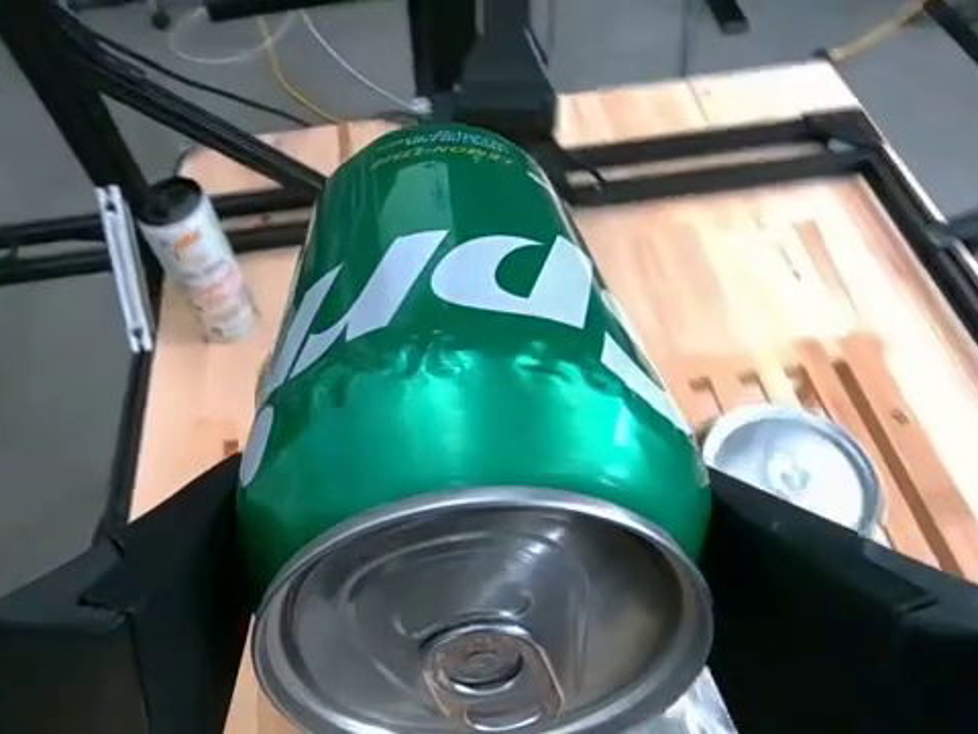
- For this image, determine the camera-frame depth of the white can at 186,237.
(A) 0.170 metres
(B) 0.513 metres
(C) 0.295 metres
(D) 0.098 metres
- B
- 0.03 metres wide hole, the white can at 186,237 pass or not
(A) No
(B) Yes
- A
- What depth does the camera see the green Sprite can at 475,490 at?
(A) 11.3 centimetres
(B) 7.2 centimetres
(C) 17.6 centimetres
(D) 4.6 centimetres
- B
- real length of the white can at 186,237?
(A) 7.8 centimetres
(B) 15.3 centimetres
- B
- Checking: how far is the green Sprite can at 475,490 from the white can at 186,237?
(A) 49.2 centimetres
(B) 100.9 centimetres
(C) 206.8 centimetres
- A
